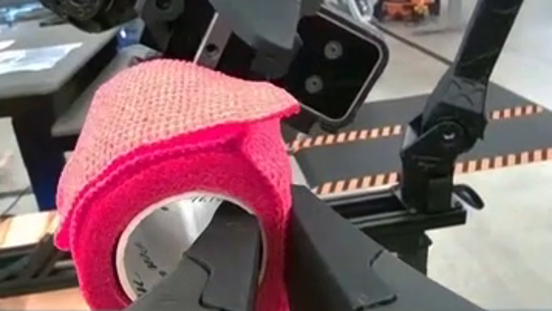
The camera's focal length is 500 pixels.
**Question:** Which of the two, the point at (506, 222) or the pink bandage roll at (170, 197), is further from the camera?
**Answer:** point at (506, 222)

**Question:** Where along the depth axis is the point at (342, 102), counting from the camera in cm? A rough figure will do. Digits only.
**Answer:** 24

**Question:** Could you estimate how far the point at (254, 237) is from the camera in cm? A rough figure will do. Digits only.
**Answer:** 8

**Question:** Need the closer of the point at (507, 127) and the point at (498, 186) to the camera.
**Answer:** point at (498, 186)

